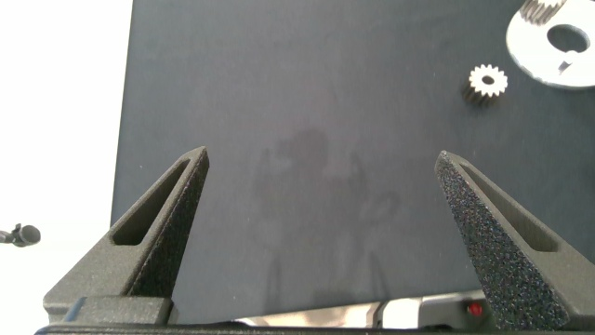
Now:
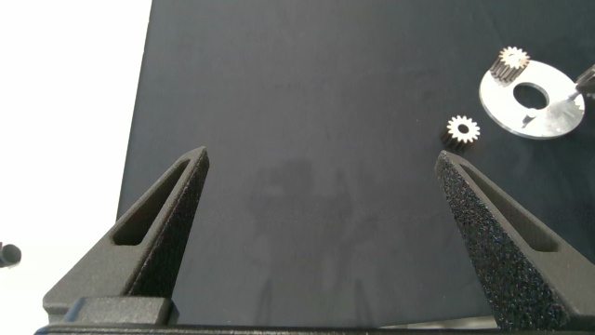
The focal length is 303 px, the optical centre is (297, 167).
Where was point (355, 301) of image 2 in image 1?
[369, 272]
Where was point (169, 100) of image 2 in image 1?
[161, 66]
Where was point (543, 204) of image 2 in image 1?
[580, 161]
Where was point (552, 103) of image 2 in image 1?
[592, 46]
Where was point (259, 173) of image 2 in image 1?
[261, 140]
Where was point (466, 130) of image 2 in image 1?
[491, 82]
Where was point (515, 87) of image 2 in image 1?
[549, 30]
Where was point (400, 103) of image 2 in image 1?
[414, 56]
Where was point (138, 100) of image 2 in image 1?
[128, 68]
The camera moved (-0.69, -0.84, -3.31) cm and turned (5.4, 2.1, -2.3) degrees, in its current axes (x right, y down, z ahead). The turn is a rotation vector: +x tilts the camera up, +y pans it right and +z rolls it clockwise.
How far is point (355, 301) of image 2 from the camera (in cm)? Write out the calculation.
Match in image 1: (369, 272)
Lens distortion: small
With the camera's turn undone = (369, 272) rotated by (-5.4, -2.1, 2.3) degrees = (355, 307)
Disparity in y = 307 - 301 = 6 px, too small to triangulate
Depth: about 34.6 cm
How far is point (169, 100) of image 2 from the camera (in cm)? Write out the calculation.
Match in image 1: (161, 66)
Lens distortion: small
With the camera's turn undone = (161, 66) rotated by (-5.4, -2.1, 2.3) degrees = (155, 90)
Disparity in x = 155 - 169 = -14 px
Pixels from centre = 155 - 297 = -142 px
Depth = (focal length * move right - pixels from centre * move ahead) / disparity = (303 * (-0.69) - (-142) * (-3.31)) / (-14) = (-209.07 - 470.02) / (-14) = -679.09 / (-14) = 48.5 cm
